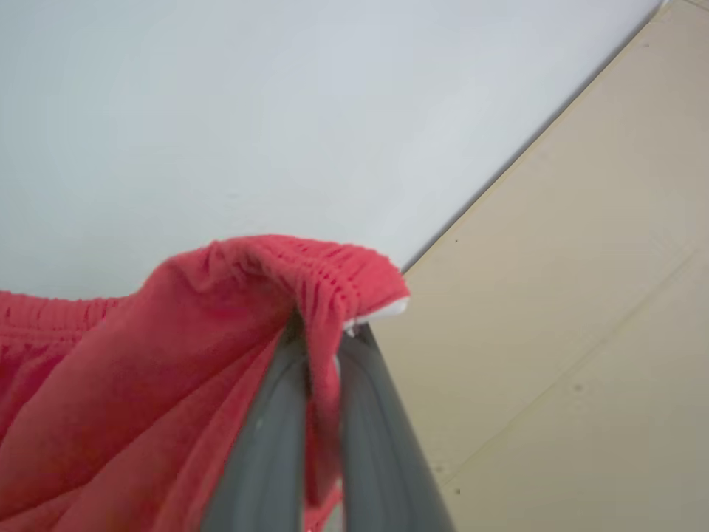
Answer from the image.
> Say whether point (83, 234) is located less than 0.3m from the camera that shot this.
no
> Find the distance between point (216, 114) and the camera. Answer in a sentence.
From the lens, point (216, 114) is about 0.46m away.
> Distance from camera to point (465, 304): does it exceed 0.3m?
yes
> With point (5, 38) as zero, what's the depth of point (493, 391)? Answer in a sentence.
The camera's distance to point (493, 391) is greater than its distance to point (5, 38) by 0.30m.
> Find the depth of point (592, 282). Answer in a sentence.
In this image, the depth of point (592, 282) is roughly 0.56m.
